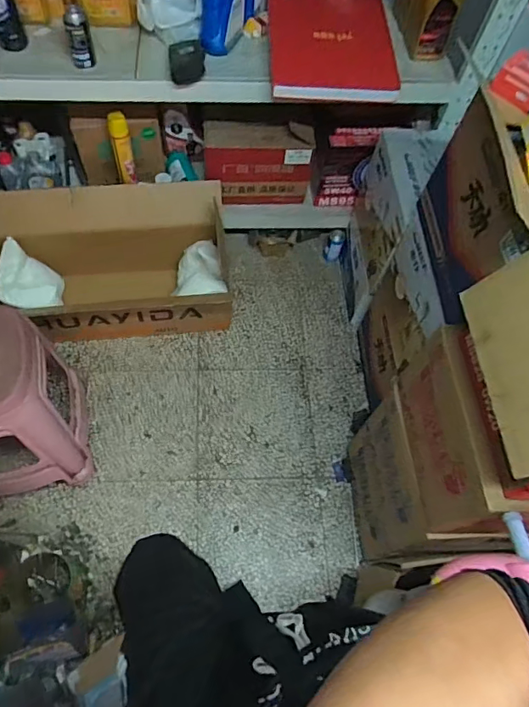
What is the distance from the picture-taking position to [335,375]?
1.727m

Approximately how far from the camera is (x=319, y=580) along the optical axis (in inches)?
55.46

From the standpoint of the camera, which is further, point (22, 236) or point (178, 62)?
point (22, 236)

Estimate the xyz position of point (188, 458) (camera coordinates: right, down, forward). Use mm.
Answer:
(-251, 343, 1527)

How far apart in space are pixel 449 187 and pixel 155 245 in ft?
3.358

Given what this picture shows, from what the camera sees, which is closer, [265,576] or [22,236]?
[265,576]

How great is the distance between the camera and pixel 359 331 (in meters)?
1.770

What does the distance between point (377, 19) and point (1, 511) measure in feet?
6.011

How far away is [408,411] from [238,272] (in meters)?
0.979

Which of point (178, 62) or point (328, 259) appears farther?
point (328, 259)

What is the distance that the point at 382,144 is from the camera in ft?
4.914

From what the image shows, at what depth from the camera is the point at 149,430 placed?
5.125ft

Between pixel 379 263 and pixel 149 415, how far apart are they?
0.895m

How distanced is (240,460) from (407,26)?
1.366 meters

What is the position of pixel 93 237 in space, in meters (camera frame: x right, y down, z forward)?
(-0.615, -0.416, 1.676)

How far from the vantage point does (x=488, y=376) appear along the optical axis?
743mm

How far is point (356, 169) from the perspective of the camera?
5.544 feet

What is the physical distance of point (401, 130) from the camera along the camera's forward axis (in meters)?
1.578

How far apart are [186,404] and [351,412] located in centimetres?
57.2

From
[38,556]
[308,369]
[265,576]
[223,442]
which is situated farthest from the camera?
[308,369]

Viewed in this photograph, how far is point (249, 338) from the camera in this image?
175.6 centimetres

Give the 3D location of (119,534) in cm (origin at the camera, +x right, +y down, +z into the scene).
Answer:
(-44.2, 55.2, 140.1)

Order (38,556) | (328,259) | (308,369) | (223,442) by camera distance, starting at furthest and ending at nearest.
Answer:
(328,259)
(308,369)
(223,442)
(38,556)
